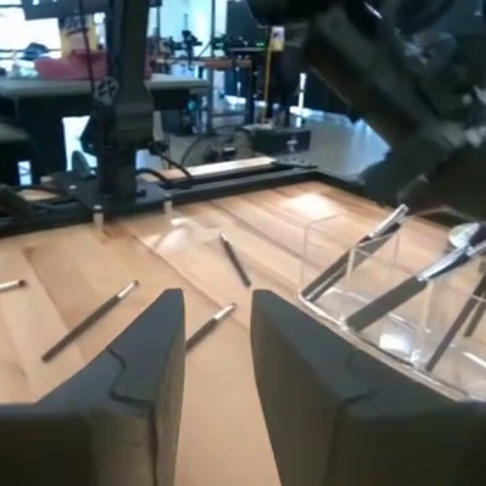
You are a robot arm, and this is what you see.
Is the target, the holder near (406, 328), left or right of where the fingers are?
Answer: right
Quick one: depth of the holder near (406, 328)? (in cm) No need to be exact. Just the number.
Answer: 41
